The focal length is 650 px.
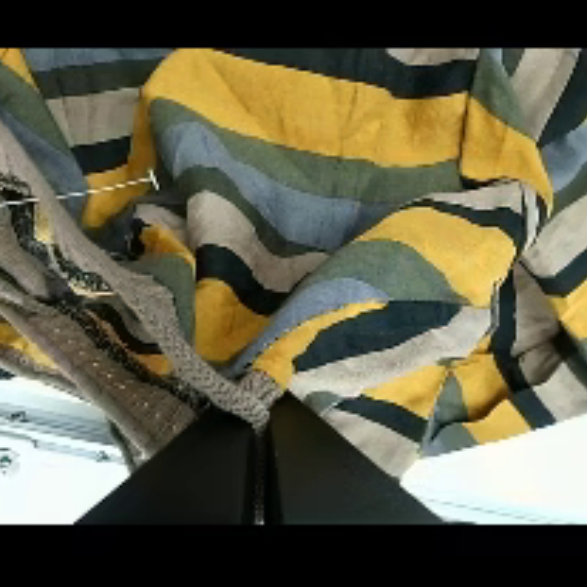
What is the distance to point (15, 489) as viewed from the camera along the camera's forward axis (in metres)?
0.40

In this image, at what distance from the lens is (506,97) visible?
29.3 centimetres

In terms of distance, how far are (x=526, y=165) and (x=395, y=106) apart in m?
0.06

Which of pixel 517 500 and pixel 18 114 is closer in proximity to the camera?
pixel 18 114

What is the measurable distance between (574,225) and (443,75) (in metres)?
0.10

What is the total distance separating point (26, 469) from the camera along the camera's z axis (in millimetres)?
392

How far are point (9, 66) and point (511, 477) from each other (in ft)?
1.17

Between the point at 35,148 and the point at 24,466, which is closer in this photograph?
the point at 35,148

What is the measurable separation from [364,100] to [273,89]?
0.138ft

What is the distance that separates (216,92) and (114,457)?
22.5 cm

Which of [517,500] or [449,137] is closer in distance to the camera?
[449,137]

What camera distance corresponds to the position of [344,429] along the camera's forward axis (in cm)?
35.7

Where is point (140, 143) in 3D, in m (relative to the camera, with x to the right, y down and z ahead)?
(-0.071, -0.070, 0.303)

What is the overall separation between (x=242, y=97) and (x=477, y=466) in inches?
10.14

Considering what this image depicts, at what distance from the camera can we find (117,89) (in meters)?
0.30

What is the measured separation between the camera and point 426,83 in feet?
0.98

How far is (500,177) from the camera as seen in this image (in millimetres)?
307

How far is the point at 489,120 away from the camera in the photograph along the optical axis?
11.78 inches

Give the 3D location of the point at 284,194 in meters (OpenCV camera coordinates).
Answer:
(-0.004, -0.047, 0.312)

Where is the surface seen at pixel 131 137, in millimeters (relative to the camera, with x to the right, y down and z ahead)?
(-76, -74, 306)

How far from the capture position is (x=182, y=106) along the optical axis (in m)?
0.29
